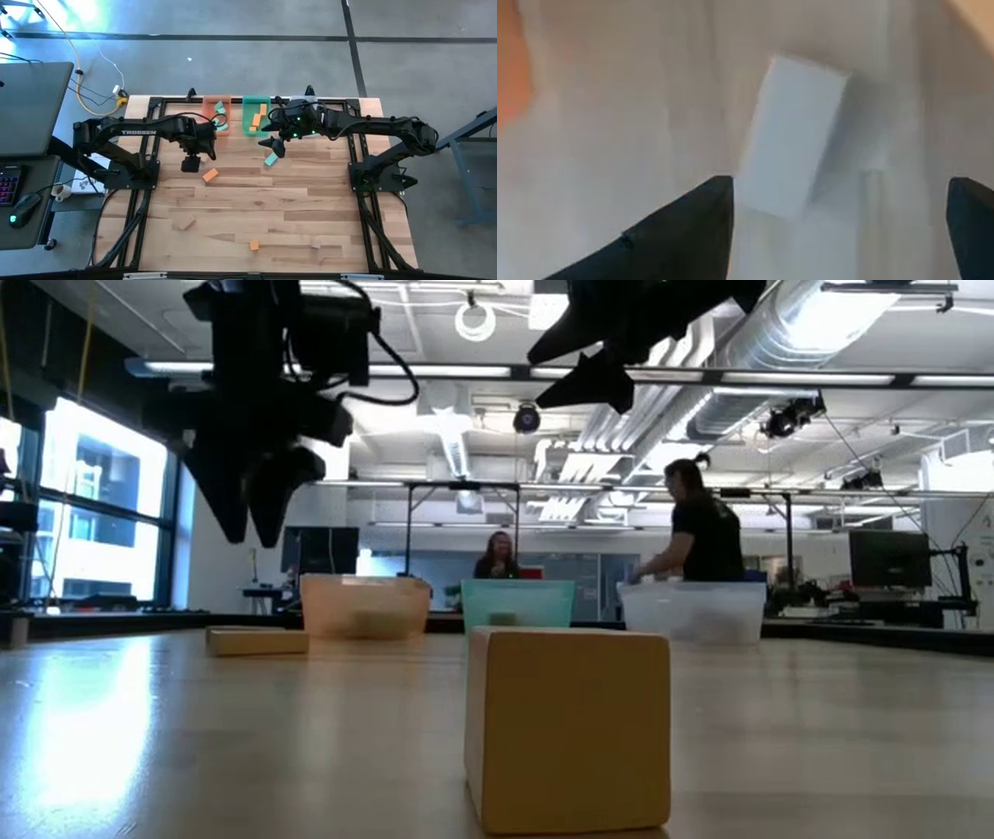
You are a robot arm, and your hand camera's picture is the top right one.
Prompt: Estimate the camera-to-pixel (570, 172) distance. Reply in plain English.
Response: In this image, the depth of pixel (570, 172) is roughly 0.215 m.

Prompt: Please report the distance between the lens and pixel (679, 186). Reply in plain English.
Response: The estimated depth of pixel (679, 186) from the camera is 0.209 m.

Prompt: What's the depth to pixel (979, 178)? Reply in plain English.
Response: The range from the camera to pixel (979, 178) is 0.185 m.

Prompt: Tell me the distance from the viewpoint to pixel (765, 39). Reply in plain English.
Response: The camera is separated from pixel (765, 39) by 0.183 m.

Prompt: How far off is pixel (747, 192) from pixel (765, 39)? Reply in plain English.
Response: In the real scene, pixel (765, 39) and pixel (747, 192) are separated by 0.063 m, point to point.

